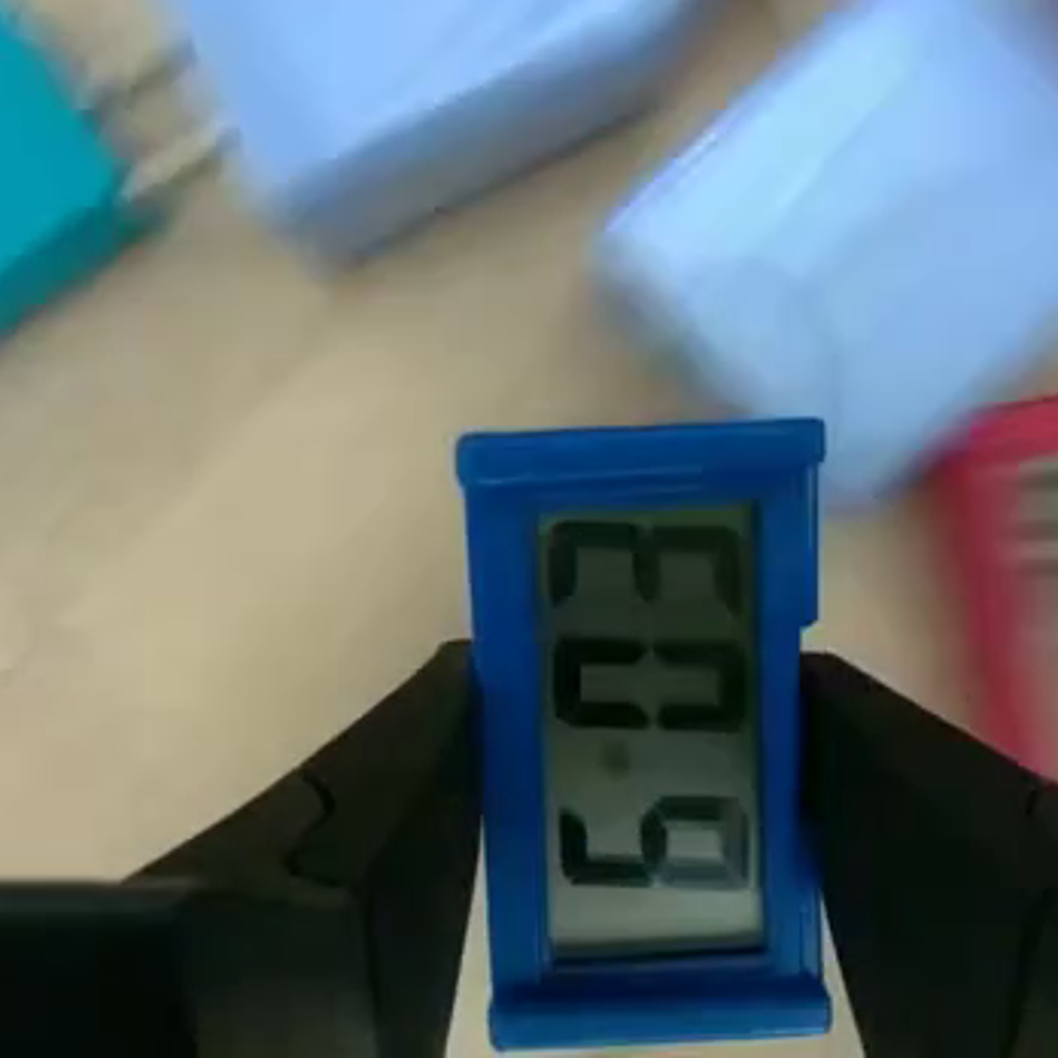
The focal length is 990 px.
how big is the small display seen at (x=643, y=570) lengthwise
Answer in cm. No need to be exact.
4 centimetres
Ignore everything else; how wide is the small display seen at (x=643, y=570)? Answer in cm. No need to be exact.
2 centimetres
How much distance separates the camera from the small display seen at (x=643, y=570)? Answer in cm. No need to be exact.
9 centimetres
